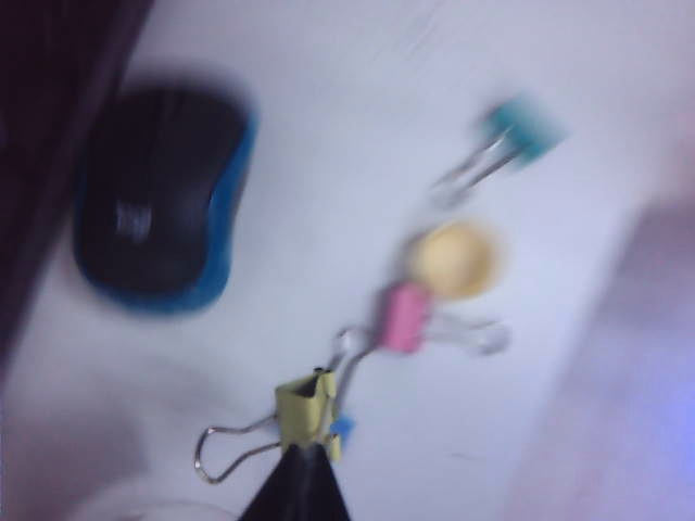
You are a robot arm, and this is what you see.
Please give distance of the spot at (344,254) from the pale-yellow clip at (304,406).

3.6 inches

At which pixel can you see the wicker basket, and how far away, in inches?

I can't tell, because I don't see any wicker basket.

